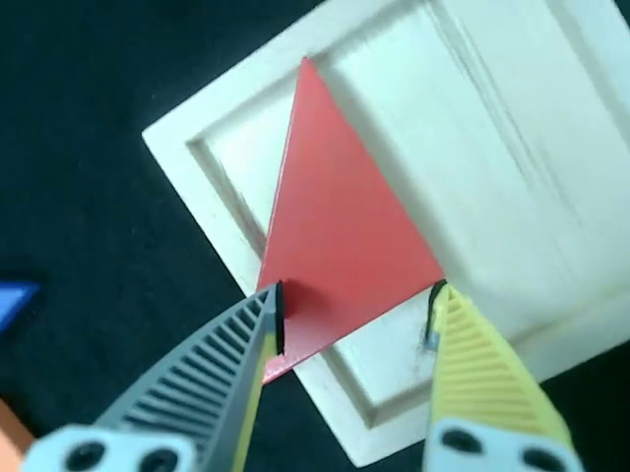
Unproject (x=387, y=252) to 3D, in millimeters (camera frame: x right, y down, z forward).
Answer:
(23, 6, 126)

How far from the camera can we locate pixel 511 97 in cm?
12.2

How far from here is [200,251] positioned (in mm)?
139

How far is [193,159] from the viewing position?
13.2 cm

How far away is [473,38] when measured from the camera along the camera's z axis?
0.395ft

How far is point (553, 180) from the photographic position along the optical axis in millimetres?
125

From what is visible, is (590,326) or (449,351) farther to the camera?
(590,326)

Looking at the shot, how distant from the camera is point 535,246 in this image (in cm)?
12.8

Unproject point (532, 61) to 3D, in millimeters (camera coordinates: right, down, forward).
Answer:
(61, -45, 120)

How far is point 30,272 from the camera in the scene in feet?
0.48

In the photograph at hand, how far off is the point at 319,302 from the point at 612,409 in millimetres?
96

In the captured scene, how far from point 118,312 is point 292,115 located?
0.08 m

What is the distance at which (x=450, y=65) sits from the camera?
0.12 meters

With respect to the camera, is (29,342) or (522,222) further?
(29,342)

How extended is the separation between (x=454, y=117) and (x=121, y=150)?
0.322ft

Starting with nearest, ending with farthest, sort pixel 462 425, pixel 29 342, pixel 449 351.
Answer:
pixel 462 425, pixel 449 351, pixel 29 342

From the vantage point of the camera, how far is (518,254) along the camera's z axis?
0.421 feet

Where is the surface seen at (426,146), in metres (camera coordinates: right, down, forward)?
(0.035, -0.024, 0.127)

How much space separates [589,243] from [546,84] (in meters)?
0.05

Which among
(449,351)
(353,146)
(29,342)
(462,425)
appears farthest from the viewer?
(29,342)

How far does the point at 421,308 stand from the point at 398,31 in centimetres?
7.8

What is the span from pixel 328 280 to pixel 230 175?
4.2cm

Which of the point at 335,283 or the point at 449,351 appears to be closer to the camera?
the point at 449,351
